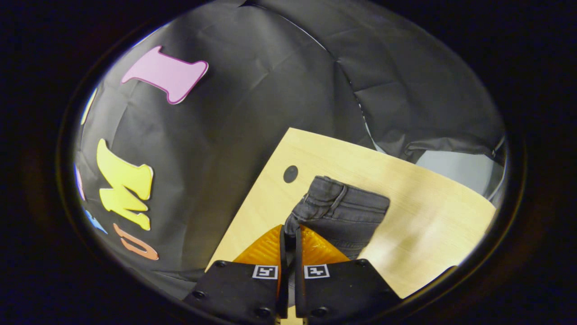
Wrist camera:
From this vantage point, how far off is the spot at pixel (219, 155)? Approx. 42 centimetres.
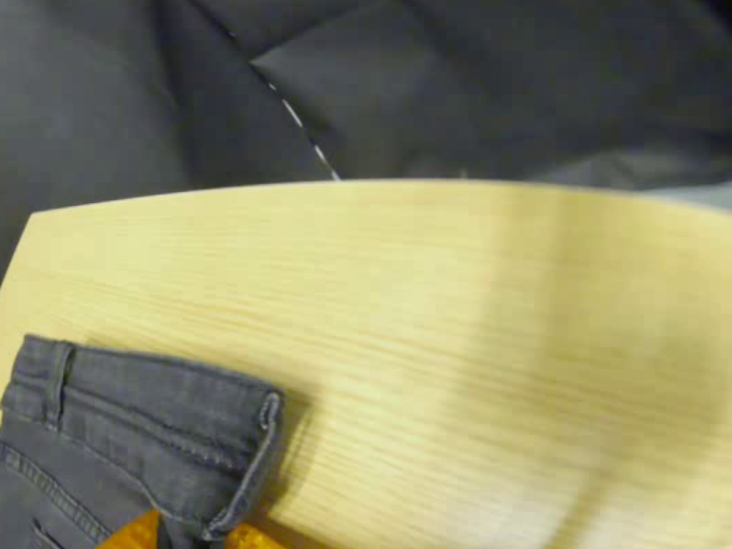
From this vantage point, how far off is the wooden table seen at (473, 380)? Approx. 12 centimetres.
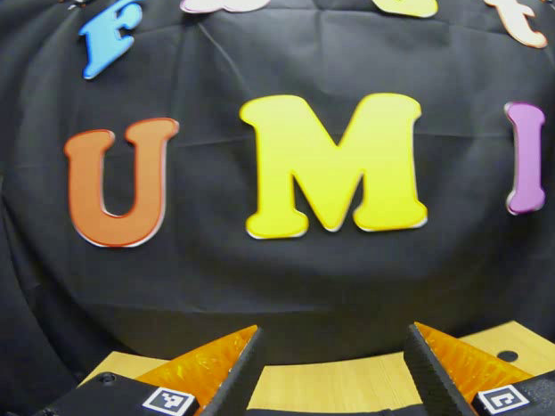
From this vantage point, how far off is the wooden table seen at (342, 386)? Approx. 43 centimetres.
